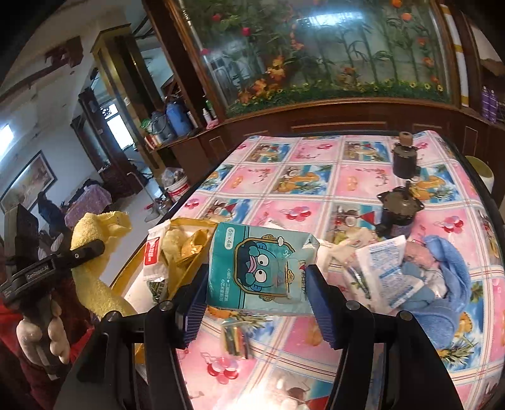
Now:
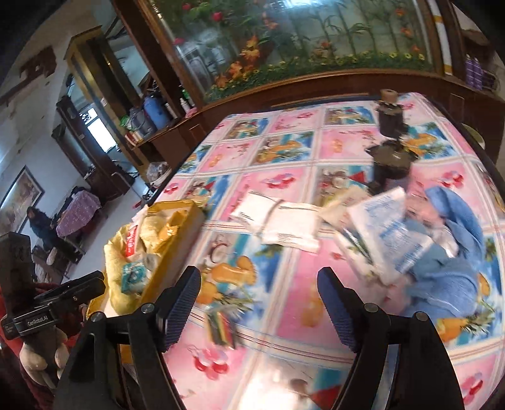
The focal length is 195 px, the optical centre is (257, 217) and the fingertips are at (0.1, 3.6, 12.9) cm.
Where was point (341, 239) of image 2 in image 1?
[347, 275]
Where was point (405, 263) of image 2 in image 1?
[397, 301]
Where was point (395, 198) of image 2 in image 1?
[396, 244]
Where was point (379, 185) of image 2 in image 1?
[385, 229]
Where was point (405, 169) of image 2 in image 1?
[410, 217]
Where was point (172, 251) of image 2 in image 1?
[194, 268]
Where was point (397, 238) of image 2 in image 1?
[393, 280]
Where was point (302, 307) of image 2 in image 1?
[307, 328]
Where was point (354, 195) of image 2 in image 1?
[362, 237]
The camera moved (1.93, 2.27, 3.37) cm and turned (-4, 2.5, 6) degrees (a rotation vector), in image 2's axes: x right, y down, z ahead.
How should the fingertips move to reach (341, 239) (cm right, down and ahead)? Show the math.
In image 1: (347, 275)
Lens distortion: too large to triangulate
Depth ~ 19.2 cm
Right of the camera ~ 8.9 cm
Down from the camera ~ 2.4 cm
Offset = (right, down, depth) - fingertips = (8.9, 2.4, 19.2) - (0.1, 3.6, 12.9) = (8.8, -1.2, 6.3) cm
Between the fingers? no
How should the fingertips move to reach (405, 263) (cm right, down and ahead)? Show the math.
In image 1: (397, 301)
Lens distortion: too large to triangulate
Depth ~ 13.7 cm
Right of the camera ~ 13.6 cm
Down from the camera ~ 4.3 cm
Offset = (right, down, depth) - fingertips = (13.6, 4.3, 13.7) - (0.1, 3.6, 12.9) = (13.5, 0.7, 0.8) cm
Between the fingers? no
